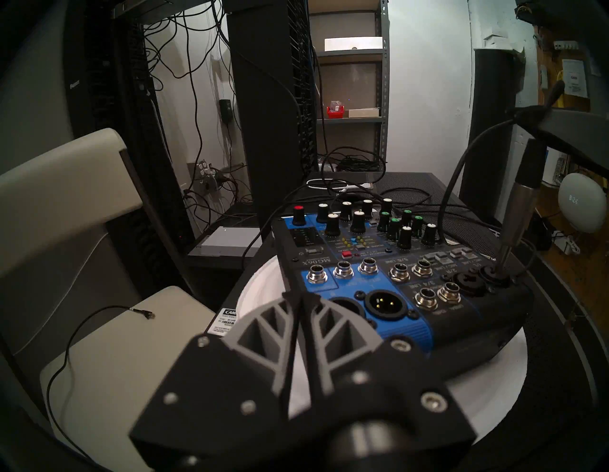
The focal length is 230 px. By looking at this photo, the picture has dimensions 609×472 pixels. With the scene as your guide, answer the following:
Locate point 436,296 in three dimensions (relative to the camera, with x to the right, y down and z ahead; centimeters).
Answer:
(7.5, 3.4, 12.5)

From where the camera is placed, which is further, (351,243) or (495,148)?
(495,148)

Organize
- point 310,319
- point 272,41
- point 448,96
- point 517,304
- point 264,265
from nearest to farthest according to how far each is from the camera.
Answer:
point 310,319 → point 517,304 → point 264,265 → point 272,41 → point 448,96

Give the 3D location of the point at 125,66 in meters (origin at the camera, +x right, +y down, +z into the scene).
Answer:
(-0.646, -0.612, 0.658)

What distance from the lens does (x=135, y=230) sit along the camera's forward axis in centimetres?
82.8

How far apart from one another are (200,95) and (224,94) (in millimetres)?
343

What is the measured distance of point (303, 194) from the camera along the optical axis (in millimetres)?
481

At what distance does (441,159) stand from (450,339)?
1.93m

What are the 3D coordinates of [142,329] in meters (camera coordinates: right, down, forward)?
(-0.373, 0.215, 0.483)

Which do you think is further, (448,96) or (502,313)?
(448,96)

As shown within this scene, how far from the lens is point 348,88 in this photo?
1533 millimetres

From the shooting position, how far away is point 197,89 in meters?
1.36

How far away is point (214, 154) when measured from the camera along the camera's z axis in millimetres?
1606

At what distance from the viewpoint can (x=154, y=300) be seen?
0.57 meters

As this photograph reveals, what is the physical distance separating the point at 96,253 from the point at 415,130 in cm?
199.7

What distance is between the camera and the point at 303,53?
58.7cm

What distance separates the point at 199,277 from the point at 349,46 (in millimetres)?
1477

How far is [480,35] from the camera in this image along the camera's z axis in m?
1.12

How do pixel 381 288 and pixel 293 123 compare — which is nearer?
pixel 381 288

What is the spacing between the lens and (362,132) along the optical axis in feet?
5.48

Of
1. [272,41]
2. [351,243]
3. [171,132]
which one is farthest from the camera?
[171,132]

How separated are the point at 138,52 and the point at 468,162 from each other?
194.3 centimetres

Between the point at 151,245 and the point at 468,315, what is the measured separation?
3.527 feet
